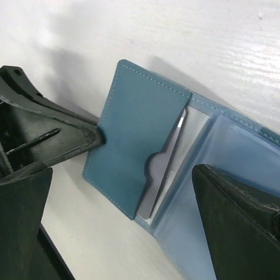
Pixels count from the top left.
(1) aligned with the card near 159,181 within 2 inches?
Solution: Yep.
(2) What advance is still needed to bring the fingertips level with the card near 159,181?
Solution: 0.3 inches.
